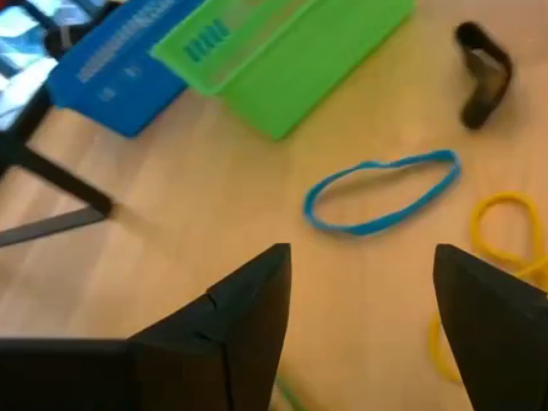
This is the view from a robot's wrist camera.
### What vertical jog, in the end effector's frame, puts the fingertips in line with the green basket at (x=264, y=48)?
In the end effector's frame, the vertical correction needed to align with the green basket at (x=264, y=48) is 55 mm up.

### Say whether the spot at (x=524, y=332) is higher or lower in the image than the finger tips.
The spot at (x=524, y=332) is lower in the image.

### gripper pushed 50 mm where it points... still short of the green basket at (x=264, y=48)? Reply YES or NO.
YES

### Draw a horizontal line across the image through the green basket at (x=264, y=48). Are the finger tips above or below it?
In the image, the finger tips are below the green basket at (x=264, y=48).

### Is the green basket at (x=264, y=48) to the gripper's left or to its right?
Compared with the jaws, the green basket at (x=264, y=48) is off to the left.

